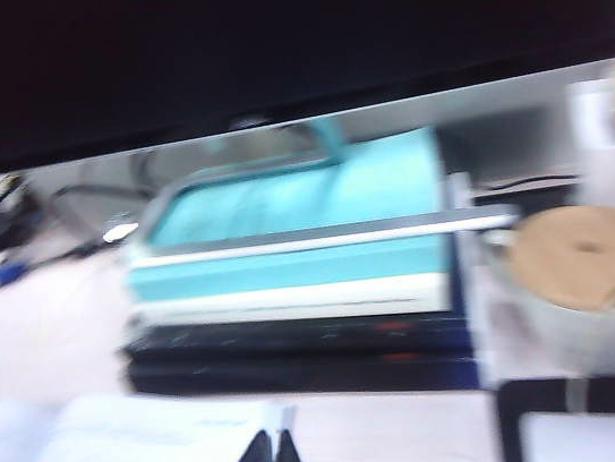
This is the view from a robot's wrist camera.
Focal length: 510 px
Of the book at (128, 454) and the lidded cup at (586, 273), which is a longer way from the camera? The book
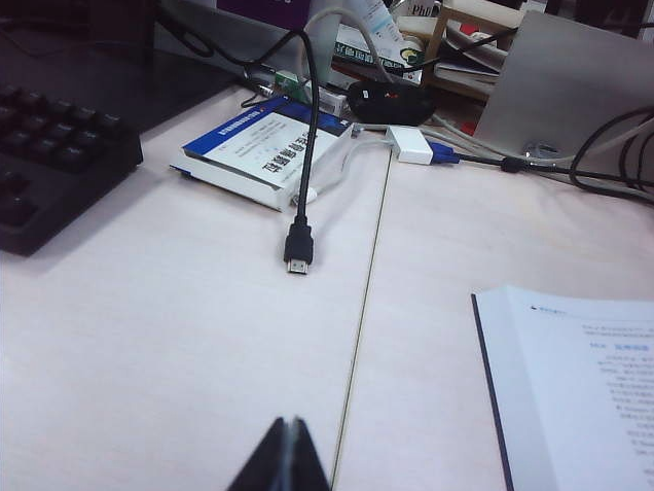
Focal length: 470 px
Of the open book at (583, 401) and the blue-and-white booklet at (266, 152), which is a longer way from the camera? The blue-and-white booklet
